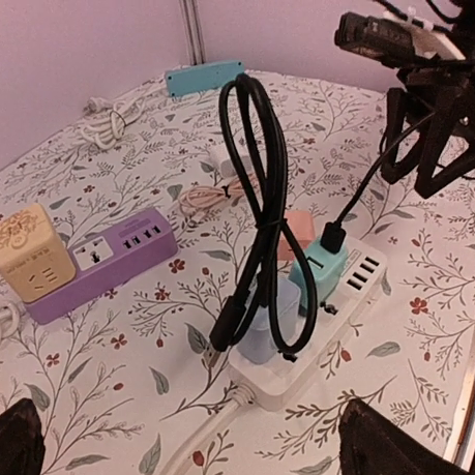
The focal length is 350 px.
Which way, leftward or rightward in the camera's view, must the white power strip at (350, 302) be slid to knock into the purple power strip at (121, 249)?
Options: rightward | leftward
leftward

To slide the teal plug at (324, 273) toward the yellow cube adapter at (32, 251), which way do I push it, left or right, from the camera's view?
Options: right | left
left

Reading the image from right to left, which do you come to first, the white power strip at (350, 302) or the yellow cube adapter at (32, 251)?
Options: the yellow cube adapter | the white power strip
the white power strip

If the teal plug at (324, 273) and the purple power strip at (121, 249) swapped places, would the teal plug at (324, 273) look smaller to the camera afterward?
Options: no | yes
yes

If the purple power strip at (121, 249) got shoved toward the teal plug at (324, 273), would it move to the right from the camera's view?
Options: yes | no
yes

